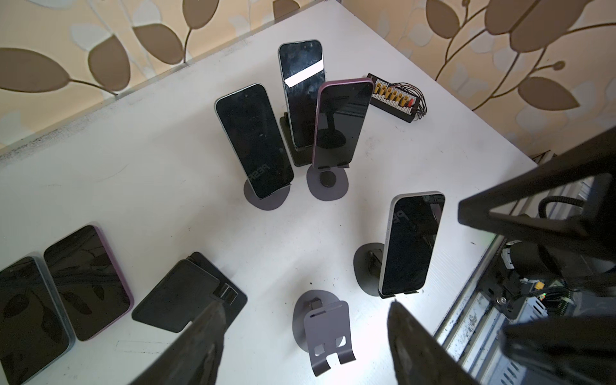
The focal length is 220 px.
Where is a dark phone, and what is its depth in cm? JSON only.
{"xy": [255, 139], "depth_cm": 30.2}
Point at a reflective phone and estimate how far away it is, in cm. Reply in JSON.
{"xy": [301, 90], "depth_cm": 34.7}
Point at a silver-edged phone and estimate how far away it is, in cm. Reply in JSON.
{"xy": [411, 243], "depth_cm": 28.2}
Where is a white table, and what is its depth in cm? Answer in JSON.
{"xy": [139, 186], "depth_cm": 38.2}
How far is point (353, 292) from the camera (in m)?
0.359
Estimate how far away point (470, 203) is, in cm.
15.1
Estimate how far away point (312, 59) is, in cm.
33.6
